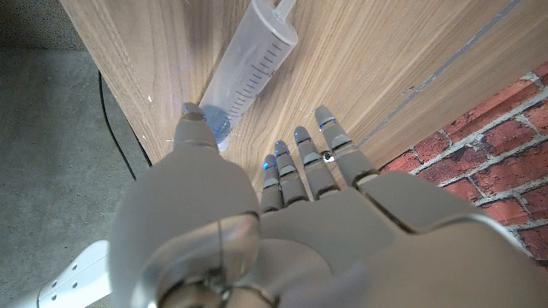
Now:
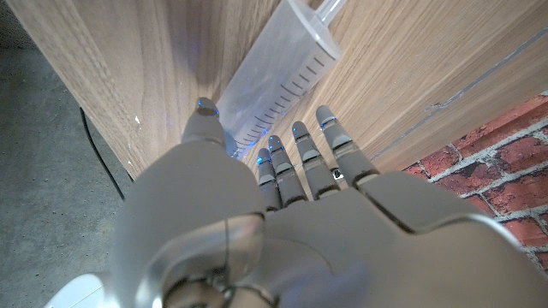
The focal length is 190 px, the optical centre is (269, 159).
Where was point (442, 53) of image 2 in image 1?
[401, 40]
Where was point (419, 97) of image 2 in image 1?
[392, 80]
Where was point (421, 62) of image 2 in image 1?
[384, 48]
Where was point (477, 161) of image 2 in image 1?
[465, 145]
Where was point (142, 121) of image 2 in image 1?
[153, 99]
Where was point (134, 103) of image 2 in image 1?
[147, 85]
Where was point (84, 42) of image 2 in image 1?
[113, 37]
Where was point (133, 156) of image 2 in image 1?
[146, 131]
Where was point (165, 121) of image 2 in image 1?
[171, 100]
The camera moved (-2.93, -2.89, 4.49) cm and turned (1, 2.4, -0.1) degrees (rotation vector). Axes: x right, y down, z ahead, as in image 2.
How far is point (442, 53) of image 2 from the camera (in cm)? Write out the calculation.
Same point in image 1: (401, 40)
Lens distortion: small, but non-square pixels can throw off triangulation
Depth ≈ 20.6 cm
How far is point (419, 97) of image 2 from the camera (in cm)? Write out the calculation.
Same point in image 1: (392, 80)
Lens distortion: small, but non-square pixels can throw off triangulation
Depth ≈ 27.1 cm
